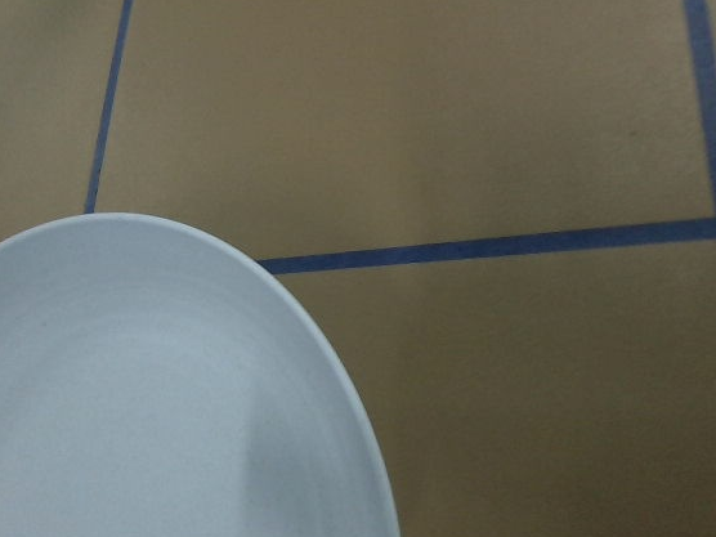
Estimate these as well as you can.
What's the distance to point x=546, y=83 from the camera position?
About 314 mm
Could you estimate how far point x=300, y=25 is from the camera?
About 402 mm
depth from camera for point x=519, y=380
About 277 mm
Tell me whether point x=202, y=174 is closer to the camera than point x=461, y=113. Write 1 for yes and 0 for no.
0
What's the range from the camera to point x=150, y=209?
About 413 mm
